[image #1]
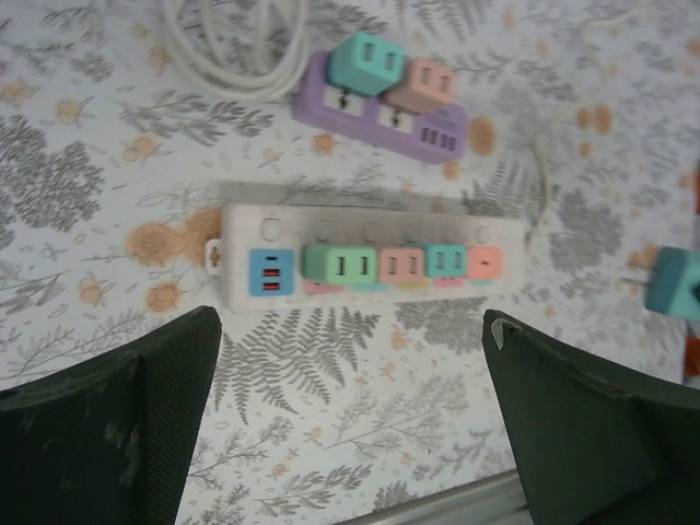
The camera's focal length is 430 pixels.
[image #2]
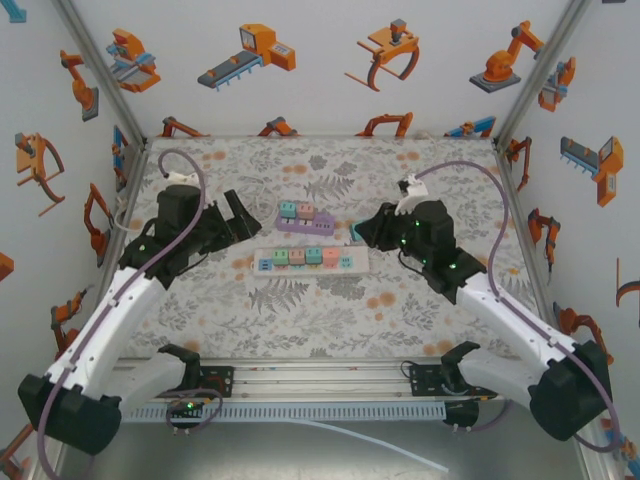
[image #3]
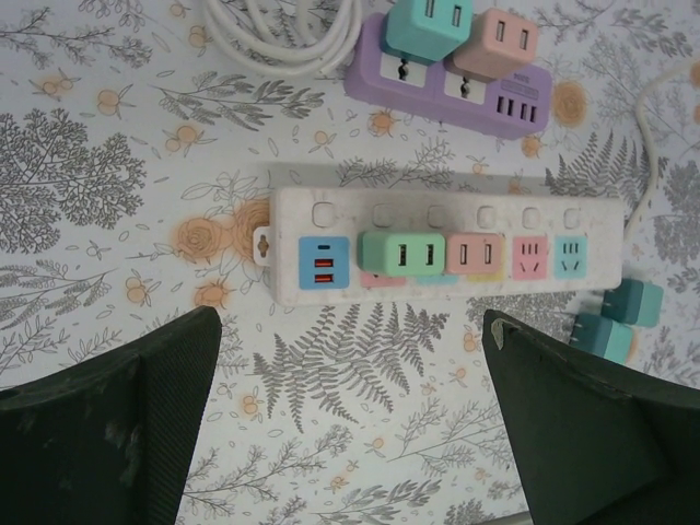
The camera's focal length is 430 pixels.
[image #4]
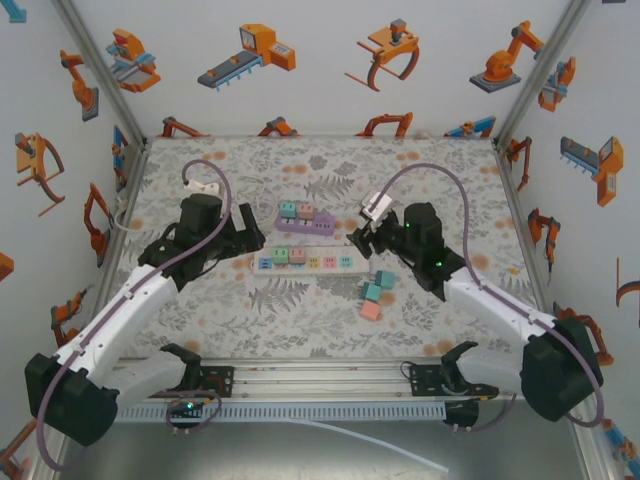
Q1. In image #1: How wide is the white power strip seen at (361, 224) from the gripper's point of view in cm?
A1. 7.6 cm

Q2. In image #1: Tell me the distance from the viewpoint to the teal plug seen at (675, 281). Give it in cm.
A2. 27.5 cm

